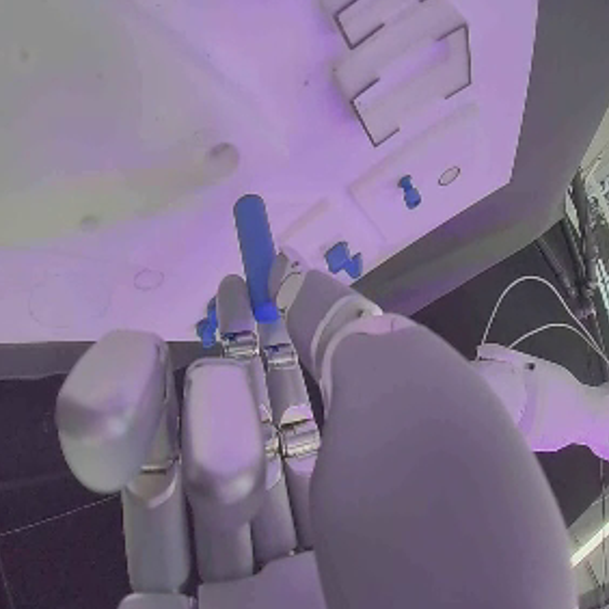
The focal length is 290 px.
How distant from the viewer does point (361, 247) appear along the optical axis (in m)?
0.309

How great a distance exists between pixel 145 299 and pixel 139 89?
157mm

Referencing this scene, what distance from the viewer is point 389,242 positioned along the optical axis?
1.094 feet

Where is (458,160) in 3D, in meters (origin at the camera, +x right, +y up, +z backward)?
(0.135, 0.111, -0.235)

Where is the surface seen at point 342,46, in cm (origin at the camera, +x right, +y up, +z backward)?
(1.5, 10.7, -13.1)

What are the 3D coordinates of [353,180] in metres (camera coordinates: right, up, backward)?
(0.035, 0.078, -0.220)

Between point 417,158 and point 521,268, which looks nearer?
point 417,158

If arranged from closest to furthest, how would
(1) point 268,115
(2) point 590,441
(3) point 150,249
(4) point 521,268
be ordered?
(1) point 268,115
(3) point 150,249
(2) point 590,441
(4) point 521,268

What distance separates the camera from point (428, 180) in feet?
0.802

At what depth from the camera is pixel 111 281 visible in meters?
0.200

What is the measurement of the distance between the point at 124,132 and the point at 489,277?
2.569ft

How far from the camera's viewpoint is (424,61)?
129 mm

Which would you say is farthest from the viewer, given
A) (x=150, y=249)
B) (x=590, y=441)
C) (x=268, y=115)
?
(x=590, y=441)

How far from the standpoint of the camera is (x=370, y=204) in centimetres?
25.1

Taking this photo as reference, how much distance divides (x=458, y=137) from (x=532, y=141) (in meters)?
0.119

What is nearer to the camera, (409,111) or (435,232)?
(409,111)

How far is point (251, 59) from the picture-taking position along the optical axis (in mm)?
123

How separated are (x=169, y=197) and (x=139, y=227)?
2.7 centimetres

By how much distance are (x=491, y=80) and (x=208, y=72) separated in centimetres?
18.2

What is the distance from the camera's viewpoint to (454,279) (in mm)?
617

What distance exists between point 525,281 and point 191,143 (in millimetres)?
785

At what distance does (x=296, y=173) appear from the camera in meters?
0.197

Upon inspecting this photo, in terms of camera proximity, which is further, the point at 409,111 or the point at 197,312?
the point at 197,312
